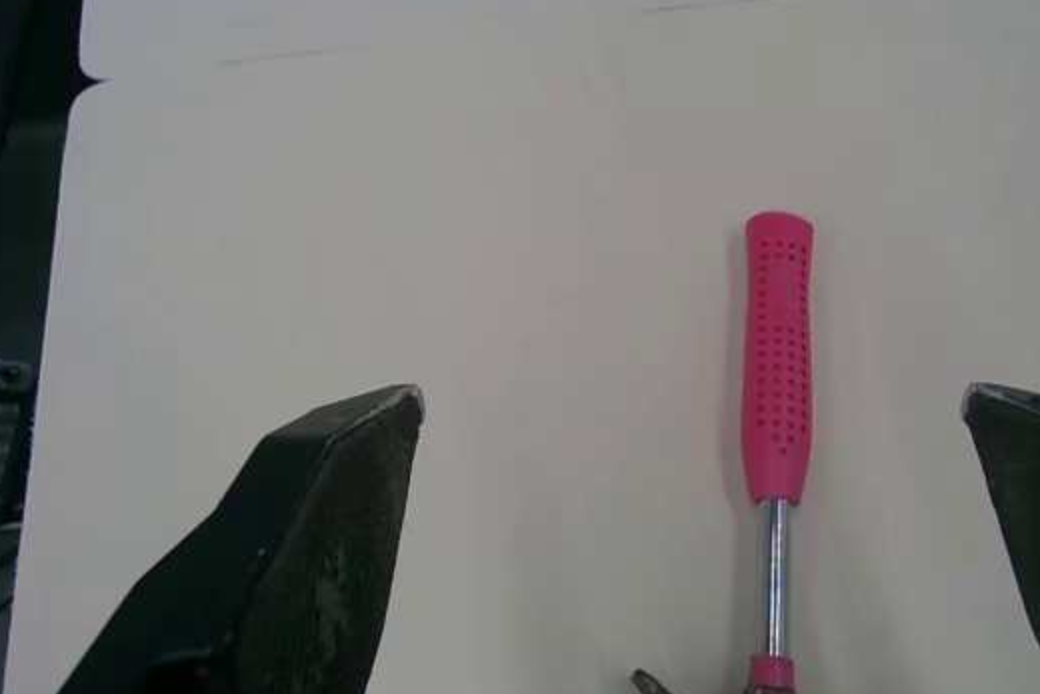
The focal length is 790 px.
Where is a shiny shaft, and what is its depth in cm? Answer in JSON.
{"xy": [775, 511], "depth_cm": 23.3}
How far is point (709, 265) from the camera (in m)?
0.28
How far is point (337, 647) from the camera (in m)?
0.07
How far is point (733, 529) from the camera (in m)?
0.24
